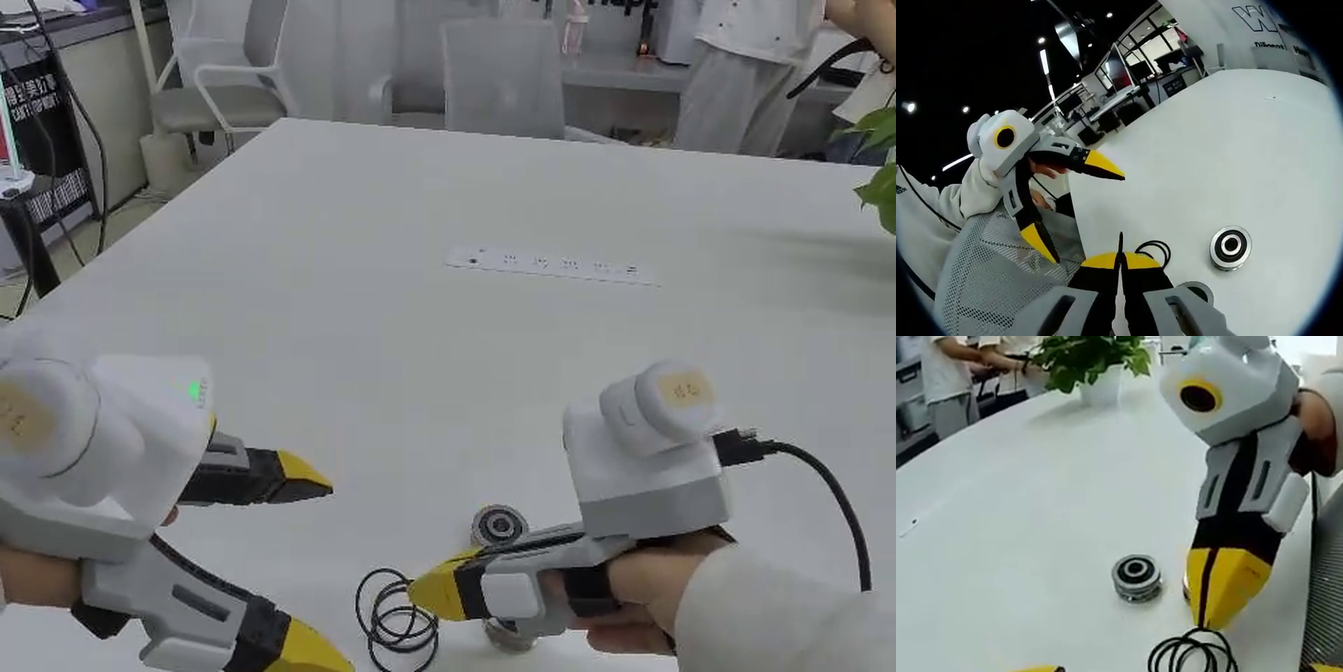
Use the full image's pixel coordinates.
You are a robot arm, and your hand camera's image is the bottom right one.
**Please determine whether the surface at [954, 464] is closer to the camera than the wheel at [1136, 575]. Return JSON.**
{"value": false}

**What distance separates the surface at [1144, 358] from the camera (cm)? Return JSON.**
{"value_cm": 76.9}

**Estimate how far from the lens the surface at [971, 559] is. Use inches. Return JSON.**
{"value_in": 13.0}

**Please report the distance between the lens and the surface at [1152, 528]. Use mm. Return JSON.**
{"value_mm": 319}

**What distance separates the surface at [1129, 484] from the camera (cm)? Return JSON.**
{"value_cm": 41.5}

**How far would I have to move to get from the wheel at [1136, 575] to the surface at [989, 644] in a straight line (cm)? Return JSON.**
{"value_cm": 14.9}

